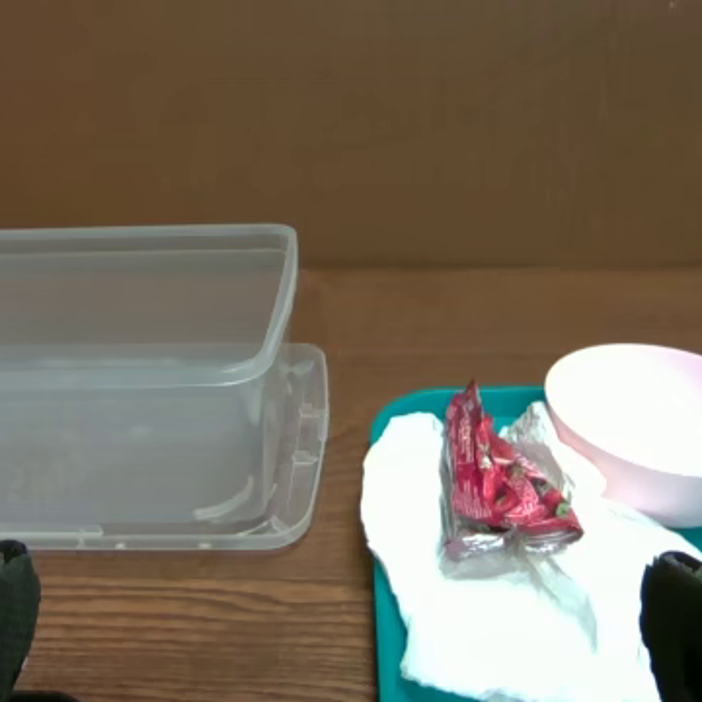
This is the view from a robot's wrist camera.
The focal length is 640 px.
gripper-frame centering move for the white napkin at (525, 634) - right: 7.4 cm; down: 14.2 cm
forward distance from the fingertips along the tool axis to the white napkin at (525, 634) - 10.8 cm
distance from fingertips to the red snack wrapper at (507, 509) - 21.9 cm
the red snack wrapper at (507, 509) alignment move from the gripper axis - right: 7.7 cm; down: 12.4 cm
